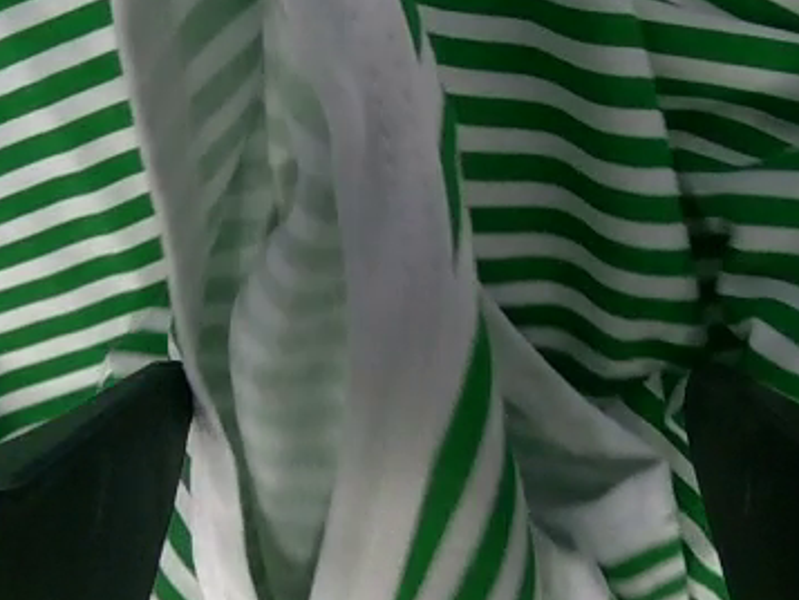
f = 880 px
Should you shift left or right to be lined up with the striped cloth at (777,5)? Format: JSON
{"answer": "right"}
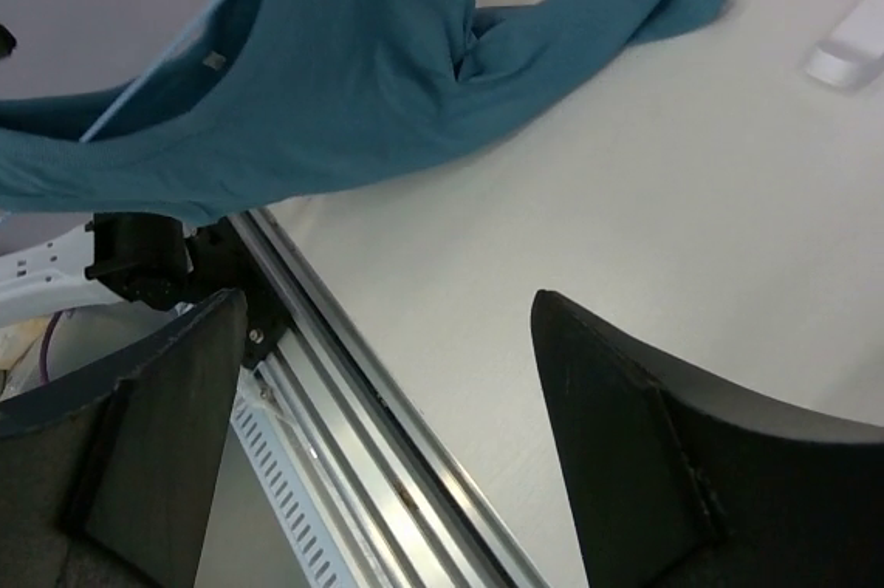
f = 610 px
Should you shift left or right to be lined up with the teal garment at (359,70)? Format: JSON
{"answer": "left"}
